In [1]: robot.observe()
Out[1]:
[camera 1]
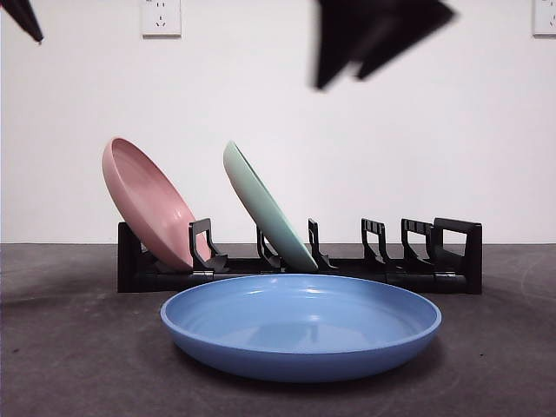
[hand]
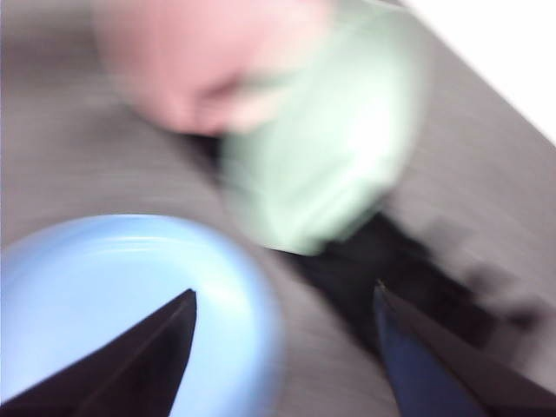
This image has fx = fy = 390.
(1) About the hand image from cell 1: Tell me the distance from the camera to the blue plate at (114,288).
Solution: Approximately 29.1 cm.
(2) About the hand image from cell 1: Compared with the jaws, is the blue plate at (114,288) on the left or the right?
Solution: Left.
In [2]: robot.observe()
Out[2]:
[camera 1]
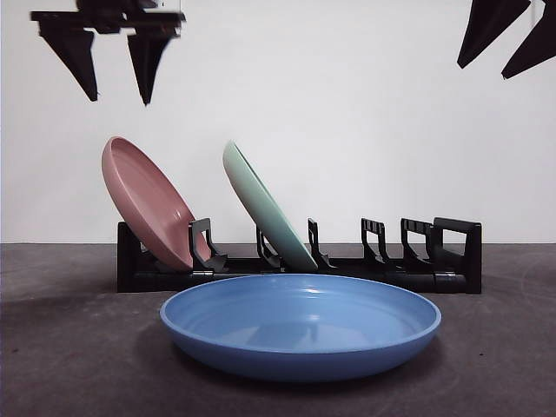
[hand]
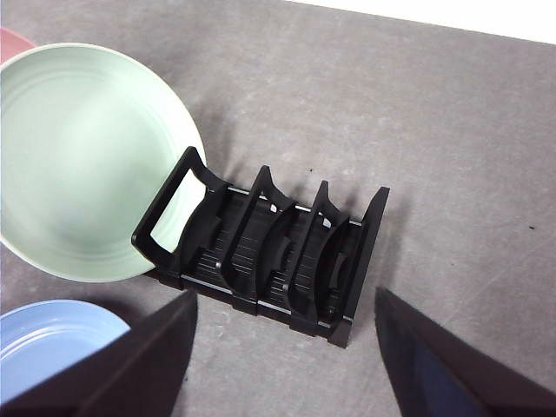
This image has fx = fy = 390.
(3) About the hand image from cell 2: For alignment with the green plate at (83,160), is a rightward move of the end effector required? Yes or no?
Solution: No.
